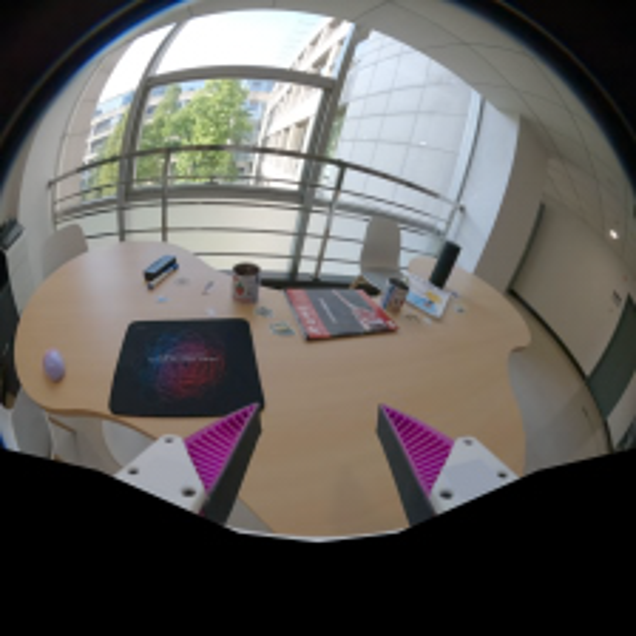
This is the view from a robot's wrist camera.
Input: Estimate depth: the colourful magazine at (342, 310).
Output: around 67.8 cm
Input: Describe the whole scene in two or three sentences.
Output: A two-jawed gripper with magenta ribbed inner faces reaches over a light wooden table in a room with large windows. On the table are a dark mat, a red and dark magazine or book, two mug-like containers, a dark cylinder and some smaller items. Outside the windows there are trees and pale buildings.
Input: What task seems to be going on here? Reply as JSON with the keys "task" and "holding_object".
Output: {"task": "probably getting ready to pick up or move items on a table", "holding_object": false}
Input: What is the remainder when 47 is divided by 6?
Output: It is 5.
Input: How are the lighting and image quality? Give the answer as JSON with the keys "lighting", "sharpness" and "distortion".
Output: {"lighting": "bright daylight from the windows", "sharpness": "low resolution and slightly soft", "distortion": "strong fisheye curve with black edges"}
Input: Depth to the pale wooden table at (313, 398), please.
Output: around 43.3 cm
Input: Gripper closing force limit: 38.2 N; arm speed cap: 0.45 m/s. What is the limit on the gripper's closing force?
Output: The gripper's closing force is limited to 38.2 N.
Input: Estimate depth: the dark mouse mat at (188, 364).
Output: around 41.9 cm
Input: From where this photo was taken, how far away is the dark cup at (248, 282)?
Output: around 57.8 cm
